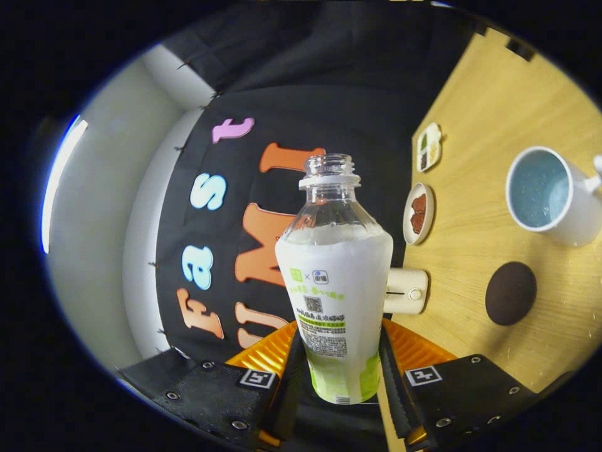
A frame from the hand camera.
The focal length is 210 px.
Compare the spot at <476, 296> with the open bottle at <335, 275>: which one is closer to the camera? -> The open bottle at <335, 275>.
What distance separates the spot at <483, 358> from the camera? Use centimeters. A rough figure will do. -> 4 cm.
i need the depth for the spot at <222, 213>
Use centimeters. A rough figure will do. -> 89 cm.
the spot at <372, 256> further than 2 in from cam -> Yes.
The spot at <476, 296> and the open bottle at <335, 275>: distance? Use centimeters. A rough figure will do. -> 27 cm.
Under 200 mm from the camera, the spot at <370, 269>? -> Yes.
